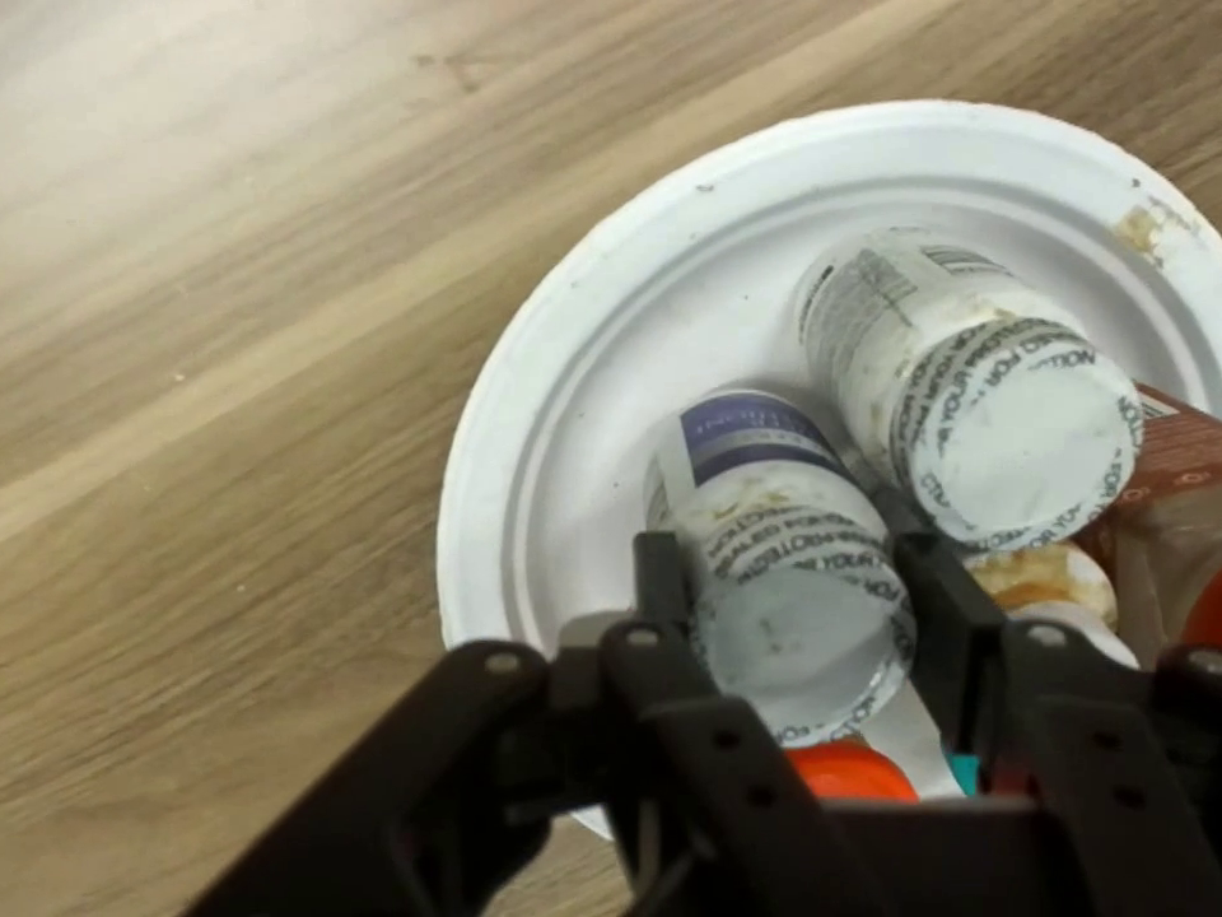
Planning a pinch grasp on the white bottle at pixel (992,412): how wide is it (cm)?
Answer: 4.1
